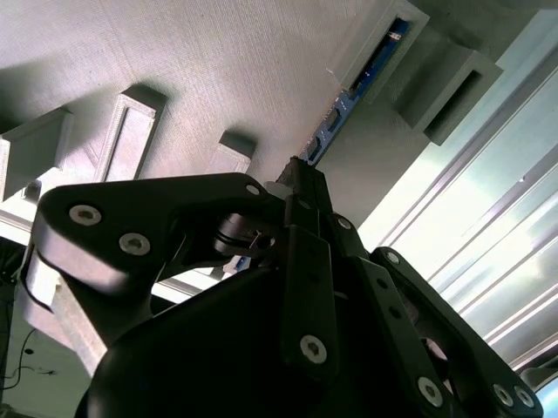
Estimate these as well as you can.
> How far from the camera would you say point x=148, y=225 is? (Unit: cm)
8 centimeters
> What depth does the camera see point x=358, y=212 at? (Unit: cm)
19 centimeters
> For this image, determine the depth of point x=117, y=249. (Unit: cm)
7 centimeters
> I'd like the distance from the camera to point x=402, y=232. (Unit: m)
0.20 meters
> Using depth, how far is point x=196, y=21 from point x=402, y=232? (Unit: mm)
155 millimeters
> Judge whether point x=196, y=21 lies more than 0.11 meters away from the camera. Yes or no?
yes
